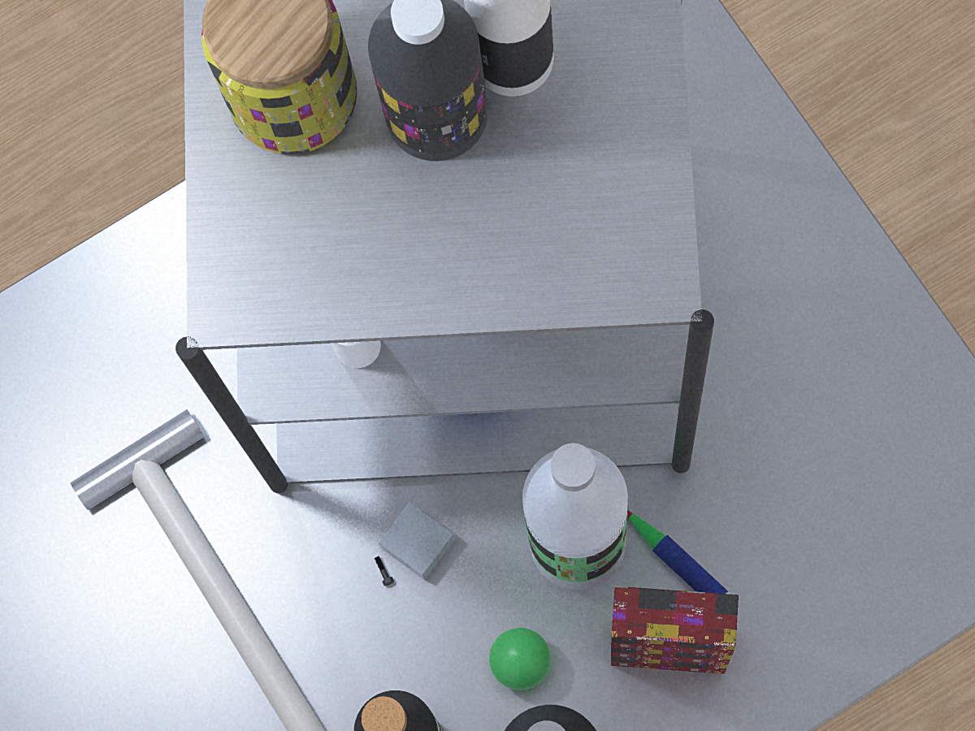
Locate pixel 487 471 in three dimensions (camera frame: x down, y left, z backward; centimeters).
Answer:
(8.5, 0.0, -190.3)

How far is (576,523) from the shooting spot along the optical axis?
5.500ft

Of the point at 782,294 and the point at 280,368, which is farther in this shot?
the point at 782,294

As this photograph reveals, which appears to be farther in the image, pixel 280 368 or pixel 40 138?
pixel 40 138

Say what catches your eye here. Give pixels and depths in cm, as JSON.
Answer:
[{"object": "marker", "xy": [678, 558], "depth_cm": 186.8}, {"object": "block", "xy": [417, 540], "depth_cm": 187.7}]

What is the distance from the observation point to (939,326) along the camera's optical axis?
192.2 centimetres

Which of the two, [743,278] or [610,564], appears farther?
[743,278]

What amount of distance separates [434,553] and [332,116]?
49.3cm

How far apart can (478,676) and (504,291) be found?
0.475m

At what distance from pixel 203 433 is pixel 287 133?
0.502 m

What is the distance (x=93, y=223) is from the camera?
9.448ft

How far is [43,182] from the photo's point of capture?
2.896m

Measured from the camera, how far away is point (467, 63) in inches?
55.37

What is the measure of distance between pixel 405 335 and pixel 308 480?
1.447 ft

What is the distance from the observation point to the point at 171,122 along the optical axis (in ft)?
9.538

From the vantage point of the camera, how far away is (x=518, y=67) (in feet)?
4.853

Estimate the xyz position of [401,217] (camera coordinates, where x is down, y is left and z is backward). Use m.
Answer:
(-0.094, 0.054, -1.511)

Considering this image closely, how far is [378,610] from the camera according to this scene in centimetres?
188.7
